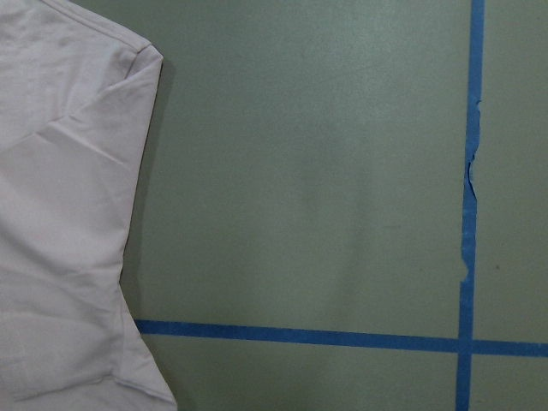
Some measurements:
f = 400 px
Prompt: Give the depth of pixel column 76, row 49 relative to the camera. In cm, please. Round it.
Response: ~30 centimeters

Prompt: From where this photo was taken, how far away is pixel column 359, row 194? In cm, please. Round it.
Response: ~29 centimeters

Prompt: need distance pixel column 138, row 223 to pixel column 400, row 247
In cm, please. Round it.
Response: ~19 centimeters

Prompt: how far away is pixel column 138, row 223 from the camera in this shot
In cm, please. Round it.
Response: ~29 centimeters

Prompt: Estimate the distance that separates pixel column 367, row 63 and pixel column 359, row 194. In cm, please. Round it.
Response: ~10 centimeters

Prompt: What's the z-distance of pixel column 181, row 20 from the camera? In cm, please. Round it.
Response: ~30 centimeters

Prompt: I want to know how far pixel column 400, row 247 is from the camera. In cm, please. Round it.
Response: ~28 centimeters

